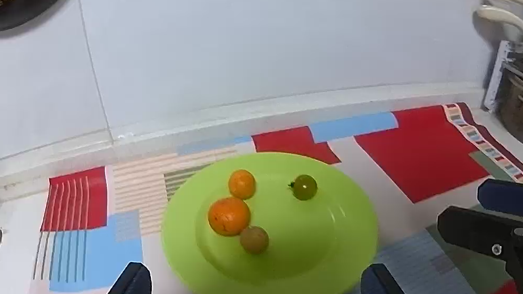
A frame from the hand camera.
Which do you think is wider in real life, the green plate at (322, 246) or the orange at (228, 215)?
The green plate.
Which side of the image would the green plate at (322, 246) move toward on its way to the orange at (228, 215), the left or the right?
Left.
